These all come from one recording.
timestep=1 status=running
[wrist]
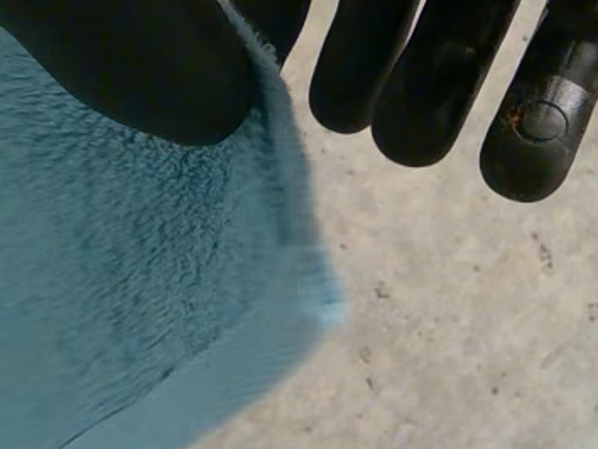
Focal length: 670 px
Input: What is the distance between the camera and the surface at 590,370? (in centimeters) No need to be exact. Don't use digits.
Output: Sixty-two centimetres
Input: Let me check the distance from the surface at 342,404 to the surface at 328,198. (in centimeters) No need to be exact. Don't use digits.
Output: Eighteen centimetres
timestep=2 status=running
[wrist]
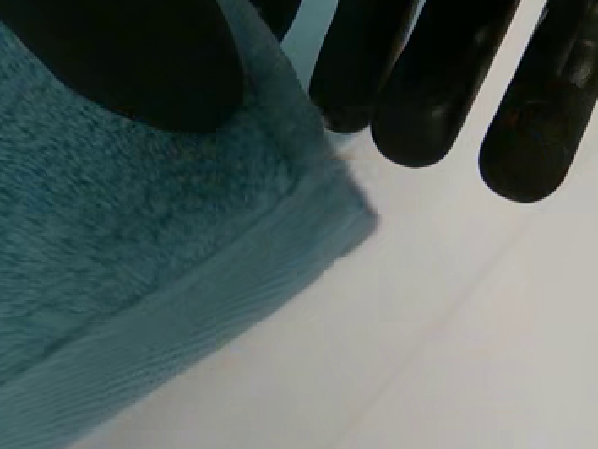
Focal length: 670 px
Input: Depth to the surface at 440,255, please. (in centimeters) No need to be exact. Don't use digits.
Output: Twenty-eight centimetres
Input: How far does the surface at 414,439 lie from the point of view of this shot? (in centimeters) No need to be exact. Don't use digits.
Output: Twenty-six centimetres
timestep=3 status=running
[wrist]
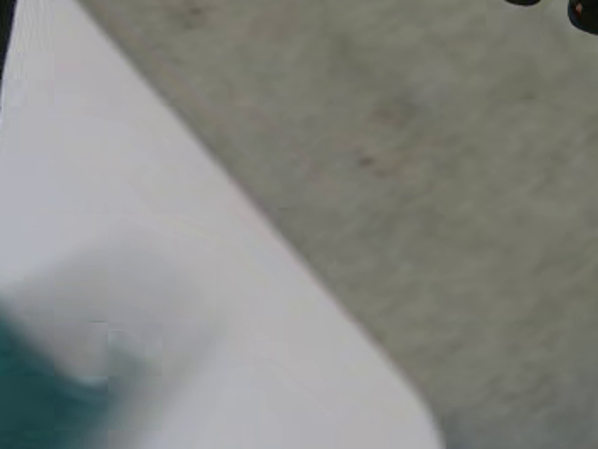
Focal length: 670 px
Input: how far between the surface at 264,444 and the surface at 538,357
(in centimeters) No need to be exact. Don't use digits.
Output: Thirty-one centimetres
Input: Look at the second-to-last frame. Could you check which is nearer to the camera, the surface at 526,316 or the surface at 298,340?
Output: The surface at 298,340
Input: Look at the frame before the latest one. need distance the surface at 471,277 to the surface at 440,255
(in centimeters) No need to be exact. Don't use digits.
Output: Two centimetres
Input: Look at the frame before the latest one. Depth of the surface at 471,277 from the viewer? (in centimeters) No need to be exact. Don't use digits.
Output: Thirty centimetres
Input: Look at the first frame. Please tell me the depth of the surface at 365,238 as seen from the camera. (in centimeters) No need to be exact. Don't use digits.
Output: Fifty-nine centimetres
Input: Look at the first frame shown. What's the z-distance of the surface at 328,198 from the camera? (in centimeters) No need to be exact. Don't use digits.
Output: Fifty-nine centimetres
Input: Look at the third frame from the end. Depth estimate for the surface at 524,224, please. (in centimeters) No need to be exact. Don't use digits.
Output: Sixty-two centimetres
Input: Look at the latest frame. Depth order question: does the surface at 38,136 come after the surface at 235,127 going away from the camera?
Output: No
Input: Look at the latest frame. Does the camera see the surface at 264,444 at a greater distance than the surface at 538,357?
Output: No
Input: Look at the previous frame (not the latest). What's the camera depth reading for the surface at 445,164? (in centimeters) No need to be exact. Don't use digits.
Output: Thirty centimetres
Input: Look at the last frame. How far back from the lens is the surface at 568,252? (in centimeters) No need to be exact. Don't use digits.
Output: Fifty-seven centimetres
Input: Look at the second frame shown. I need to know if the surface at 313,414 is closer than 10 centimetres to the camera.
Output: No
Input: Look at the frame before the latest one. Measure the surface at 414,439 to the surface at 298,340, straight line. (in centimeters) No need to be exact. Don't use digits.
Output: Seven centimetres
